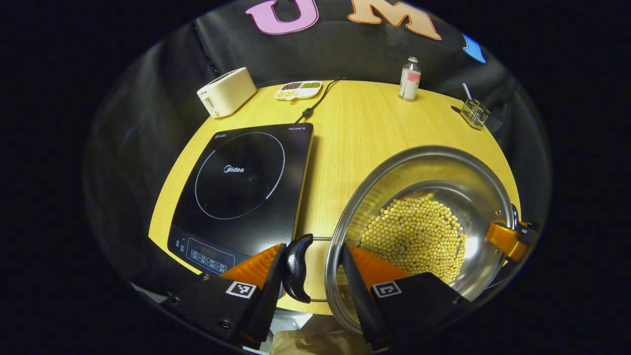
How far apart, point to point, are the cream toaster at column 227, row 91 and the bottle at column 409, row 79, in m? Roughly is fine.
It comes to 0.59 m.
Does the camera see the bottle at column 409, row 79 at a greater distance than the spot at column 312, row 201?
yes
Tell me if the steel pot at column 443, row 172 is farther away than the black induction cooktop at column 241, row 182.
no
How far away does the spot at column 265, row 176 sit from the point where this was shot, in m? Roughly is fine.
Approximately 0.24 m.
which is nearer, the small divided dish at column 298, row 90 or the round wooden table at column 365, row 118
Going with the round wooden table.
ok so the cream toaster at column 227, row 91 and the spot at column 441, row 178, which one is further away from the camera in this shot
It's the cream toaster at column 227, row 91.
Check which of the spot at column 371, row 250 and the spot at column 313, row 213 is farther from the camera.
the spot at column 313, row 213
